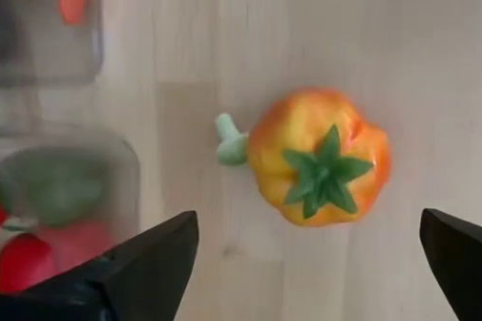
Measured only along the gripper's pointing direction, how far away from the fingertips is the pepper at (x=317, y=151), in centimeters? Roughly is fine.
5
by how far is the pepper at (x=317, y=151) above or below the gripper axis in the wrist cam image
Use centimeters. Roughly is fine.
up by 1
